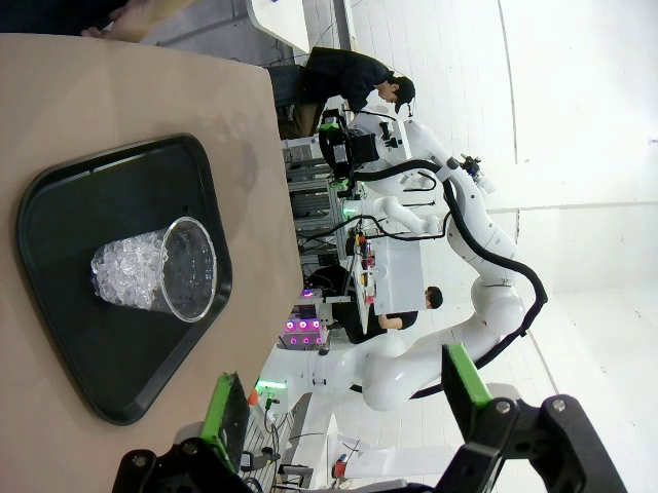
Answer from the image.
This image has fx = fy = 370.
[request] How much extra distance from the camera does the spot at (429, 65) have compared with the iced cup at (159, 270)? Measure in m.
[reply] roughly 2.96 m
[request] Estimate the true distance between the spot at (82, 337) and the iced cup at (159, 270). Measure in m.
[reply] roughly 0.12 m
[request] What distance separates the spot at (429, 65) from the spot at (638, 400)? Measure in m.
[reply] roughly 3.62 m
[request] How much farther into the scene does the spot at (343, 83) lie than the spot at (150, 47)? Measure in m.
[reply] roughly 1.74 m
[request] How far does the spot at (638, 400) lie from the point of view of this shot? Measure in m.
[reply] roughly 2.15 m
